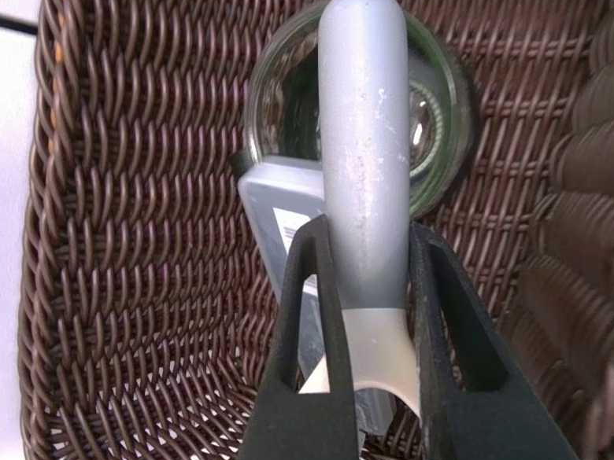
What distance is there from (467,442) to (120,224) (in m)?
0.156

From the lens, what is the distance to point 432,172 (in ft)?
0.548

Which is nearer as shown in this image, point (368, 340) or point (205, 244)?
point (368, 340)

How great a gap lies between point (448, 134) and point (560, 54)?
5.4cm

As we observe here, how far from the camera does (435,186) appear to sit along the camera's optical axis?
0.549ft

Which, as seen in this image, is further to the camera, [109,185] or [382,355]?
[109,185]

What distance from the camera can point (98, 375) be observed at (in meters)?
0.215

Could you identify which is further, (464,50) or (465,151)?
(464,50)

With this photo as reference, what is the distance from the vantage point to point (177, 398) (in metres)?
0.241

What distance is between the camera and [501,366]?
11.0cm

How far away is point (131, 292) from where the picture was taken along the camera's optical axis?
216 millimetres

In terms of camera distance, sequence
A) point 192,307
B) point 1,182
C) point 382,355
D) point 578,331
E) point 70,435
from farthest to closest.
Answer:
point 192,307
point 70,435
point 1,182
point 382,355
point 578,331

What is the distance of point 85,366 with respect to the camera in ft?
0.689

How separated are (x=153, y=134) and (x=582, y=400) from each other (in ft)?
0.560

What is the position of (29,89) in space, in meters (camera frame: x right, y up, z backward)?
(-0.094, 0.048, -0.178)

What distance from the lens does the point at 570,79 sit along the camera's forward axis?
0.174m

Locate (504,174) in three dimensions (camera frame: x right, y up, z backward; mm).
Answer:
(75, 21, -190)

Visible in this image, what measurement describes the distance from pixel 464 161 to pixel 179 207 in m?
0.119

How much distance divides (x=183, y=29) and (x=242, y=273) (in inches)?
4.45

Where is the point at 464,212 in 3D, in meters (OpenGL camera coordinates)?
(0.063, 0.007, -0.199)

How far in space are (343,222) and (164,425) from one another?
0.134 meters

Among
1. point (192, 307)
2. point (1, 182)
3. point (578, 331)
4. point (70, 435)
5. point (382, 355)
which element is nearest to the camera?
point (578, 331)

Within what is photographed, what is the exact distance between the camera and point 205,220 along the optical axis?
0.760ft
